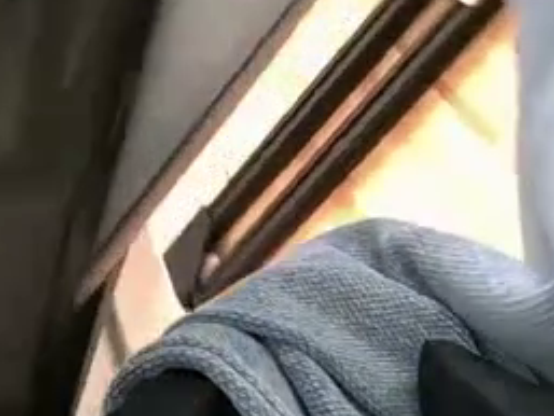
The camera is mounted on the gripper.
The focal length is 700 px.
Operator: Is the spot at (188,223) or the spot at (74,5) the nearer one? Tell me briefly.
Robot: Looks like the spot at (74,5).
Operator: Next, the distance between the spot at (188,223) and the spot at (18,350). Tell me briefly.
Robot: Looks like 52.1 cm.
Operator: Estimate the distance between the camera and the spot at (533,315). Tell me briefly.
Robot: 9.5 cm.
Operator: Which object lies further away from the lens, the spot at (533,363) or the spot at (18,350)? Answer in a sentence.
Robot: That would be the spot at (533,363).
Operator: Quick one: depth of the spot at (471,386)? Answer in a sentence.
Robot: It's about 8.7 cm away.
